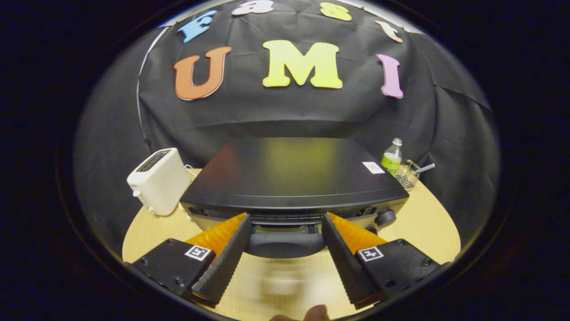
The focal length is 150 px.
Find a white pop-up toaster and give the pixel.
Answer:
(158, 180)

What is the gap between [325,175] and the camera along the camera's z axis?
7.86 inches

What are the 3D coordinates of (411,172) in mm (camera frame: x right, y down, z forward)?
(440, 24, 382)

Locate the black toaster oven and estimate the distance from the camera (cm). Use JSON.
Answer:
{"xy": [292, 171], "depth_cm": 20.9}

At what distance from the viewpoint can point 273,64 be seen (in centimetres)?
45.7

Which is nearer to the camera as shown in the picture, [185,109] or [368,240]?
[368,240]

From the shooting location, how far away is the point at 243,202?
15.6 centimetres

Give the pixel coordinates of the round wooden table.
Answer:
[428,223]

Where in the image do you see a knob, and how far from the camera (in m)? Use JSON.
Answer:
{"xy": [384, 217], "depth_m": 0.163}

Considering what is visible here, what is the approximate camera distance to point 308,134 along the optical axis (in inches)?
23.19

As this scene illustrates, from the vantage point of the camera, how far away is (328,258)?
0.783 ft

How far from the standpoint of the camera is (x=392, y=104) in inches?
20.80

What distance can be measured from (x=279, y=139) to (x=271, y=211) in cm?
20.3

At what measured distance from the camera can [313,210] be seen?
151mm

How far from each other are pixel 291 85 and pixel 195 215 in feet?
1.906

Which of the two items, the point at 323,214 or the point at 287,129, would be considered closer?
the point at 323,214

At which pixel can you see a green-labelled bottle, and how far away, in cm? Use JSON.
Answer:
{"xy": [392, 158], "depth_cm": 33.6}

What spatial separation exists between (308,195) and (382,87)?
0.712 metres

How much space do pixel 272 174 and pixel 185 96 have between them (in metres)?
0.639

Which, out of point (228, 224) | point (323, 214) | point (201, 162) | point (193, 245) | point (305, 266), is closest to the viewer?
point (193, 245)

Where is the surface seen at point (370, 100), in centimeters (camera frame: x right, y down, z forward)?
(37.6, -34.7, 52.4)

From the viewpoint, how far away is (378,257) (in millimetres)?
55

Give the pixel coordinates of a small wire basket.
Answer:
(407, 174)
